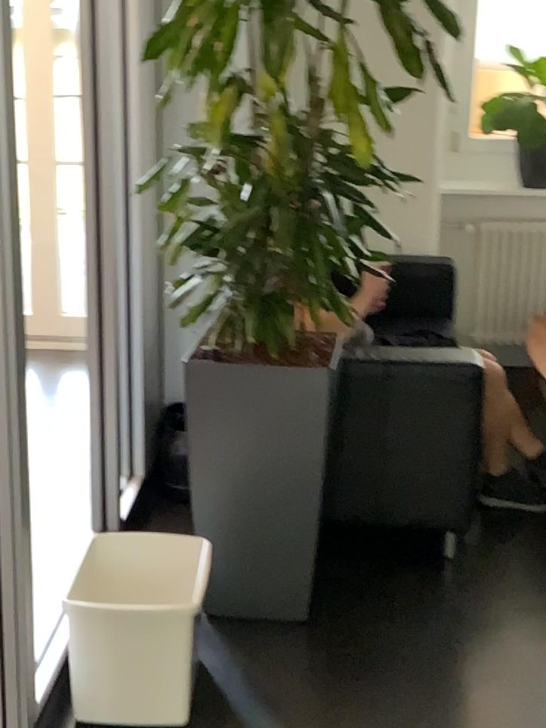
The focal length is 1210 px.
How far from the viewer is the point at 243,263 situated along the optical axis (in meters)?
3.07

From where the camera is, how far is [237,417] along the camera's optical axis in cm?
315

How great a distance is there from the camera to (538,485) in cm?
426

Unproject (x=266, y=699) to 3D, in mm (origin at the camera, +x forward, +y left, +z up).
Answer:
(2949, 18, -818)

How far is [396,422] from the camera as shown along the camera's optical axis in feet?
11.8

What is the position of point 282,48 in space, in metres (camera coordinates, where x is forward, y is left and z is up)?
(2.86, -0.02, 0.75)

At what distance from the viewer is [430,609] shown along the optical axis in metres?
3.45

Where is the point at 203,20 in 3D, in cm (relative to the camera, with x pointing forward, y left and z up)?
(287, 17, 82)

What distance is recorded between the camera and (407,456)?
11.9 feet

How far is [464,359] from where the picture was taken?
11.8ft

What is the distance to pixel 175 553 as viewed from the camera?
303 cm

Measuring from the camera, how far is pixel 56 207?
10.9 feet
